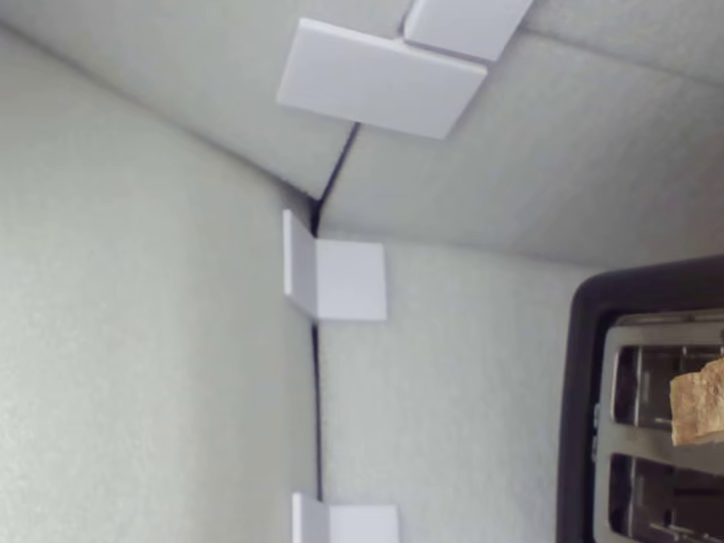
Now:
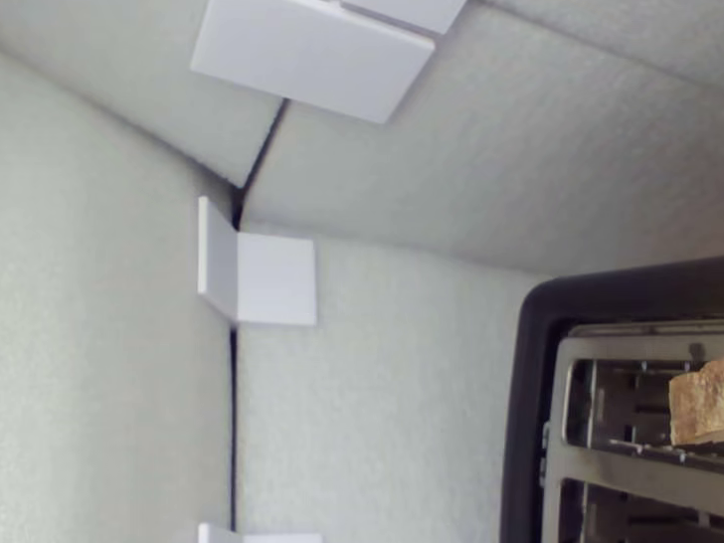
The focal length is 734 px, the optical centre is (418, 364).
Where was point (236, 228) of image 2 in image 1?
[314, 235]
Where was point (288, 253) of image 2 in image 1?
[361, 256]
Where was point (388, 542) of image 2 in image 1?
[455, 513]
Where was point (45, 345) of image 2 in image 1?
[168, 342]
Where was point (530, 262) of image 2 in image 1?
[583, 256]
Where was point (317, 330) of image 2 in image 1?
[388, 325]
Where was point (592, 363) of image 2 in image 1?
[637, 349]
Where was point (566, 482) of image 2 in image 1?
[615, 457]
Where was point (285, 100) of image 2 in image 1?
[357, 124]
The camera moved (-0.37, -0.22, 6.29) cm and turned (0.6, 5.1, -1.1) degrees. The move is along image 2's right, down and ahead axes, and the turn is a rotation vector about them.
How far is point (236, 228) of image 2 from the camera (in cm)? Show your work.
Match in image 1: (314, 235)
Lens distortion: small
With the camera's turn undone = (314, 235) rotated by (-0.6, -5.1, 1.1) degrees = (249, 238)
Parallax in x = 249 - 236 = 13 px
Pixels from centre = 249 - 418 = -169 px
Depth = (focal length * move right - pixels from centre * move ahead) / parallax = (734 * (-0.37) - (-169) * 6.29) / 13 = (-271.58 - (-1063.01)) / 13 = 791.43 / 13 = 60.9 cm
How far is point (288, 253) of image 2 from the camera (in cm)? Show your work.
Match in image 1: (361, 256)
Lens distortion: small
With the camera's turn undone = (361, 256) rotated by (-0.6, -5.1, 1.1) degrees = (297, 261)
Parallax in x = 297 - 288 = 9 px, too small to triangulate
Estimated depth ~ 61.6 cm
